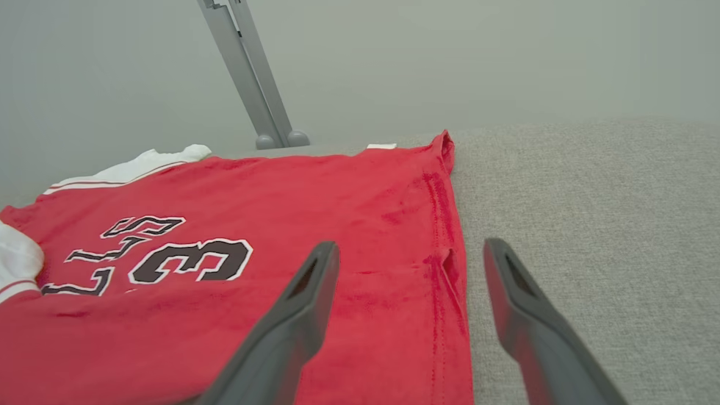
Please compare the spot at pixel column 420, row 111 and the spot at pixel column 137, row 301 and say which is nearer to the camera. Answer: The spot at pixel column 137, row 301.
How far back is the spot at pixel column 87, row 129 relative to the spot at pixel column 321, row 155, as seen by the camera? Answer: 44.1 centimeters.
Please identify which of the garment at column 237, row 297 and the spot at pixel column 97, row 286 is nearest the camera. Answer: The garment at column 237, row 297.
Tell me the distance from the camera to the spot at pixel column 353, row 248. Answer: 23.9 centimeters.
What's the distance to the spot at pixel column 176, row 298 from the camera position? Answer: 23.1 centimeters.
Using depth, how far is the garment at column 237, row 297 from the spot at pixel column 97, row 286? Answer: 11.2 centimeters.
